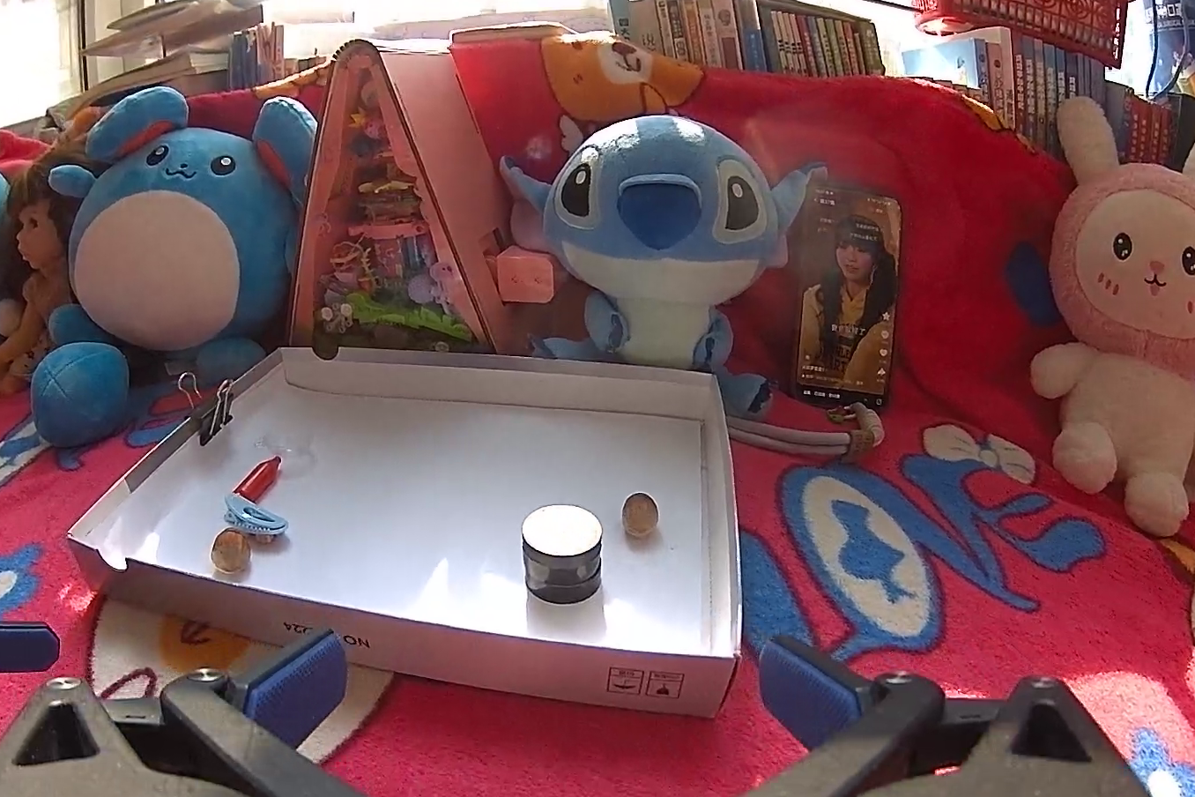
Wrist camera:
Question: Does the round silvery-topped tin at (559,533) have a width larger than 1 cm? Yes or no?
Answer: yes

Question: What is the true 3D distance from the round silvery-topped tin at (559,533) to the phone at (842,239)?
Answer: Best guess: 31.5 cm.

